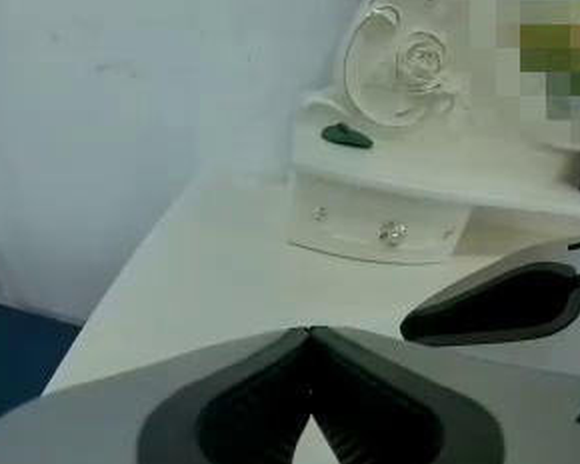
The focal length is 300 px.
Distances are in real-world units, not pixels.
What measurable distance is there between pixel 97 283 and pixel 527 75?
2.468ft

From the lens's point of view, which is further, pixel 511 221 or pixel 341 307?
pixel 511 221

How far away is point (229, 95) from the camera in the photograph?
35.1cm

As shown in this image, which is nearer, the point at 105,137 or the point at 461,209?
the point at 461,209

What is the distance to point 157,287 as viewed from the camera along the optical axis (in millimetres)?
217

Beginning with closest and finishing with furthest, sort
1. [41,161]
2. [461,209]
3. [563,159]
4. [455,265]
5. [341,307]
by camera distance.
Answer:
[341,307]
[461,209]
[455,265]
[563,159]
[41,161]

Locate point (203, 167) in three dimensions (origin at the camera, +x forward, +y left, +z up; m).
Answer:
(0.401, 0.121, 0.088)

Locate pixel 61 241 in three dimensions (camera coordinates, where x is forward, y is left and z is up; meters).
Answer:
(0.476, 0.412, -0.028)

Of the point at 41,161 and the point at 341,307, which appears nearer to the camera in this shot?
the point at 341,307

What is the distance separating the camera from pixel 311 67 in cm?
33.2

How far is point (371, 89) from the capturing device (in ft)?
0.997

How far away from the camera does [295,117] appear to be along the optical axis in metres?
0.364

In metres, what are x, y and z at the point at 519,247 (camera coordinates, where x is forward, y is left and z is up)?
(0.355, -0.311, -0.030)

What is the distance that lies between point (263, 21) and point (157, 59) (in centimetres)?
14.4

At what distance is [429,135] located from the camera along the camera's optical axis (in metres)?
0.332

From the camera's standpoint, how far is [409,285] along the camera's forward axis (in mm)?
265

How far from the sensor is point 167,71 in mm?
335

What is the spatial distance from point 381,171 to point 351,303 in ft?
0.372

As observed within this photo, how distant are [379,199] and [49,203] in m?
0.522

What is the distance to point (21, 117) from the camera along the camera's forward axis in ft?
1.175

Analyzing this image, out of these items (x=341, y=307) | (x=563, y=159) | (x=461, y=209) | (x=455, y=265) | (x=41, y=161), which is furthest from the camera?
(x=41, y=161)

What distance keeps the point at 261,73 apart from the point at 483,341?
1.150 ft

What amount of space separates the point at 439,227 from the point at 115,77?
1.412 ft
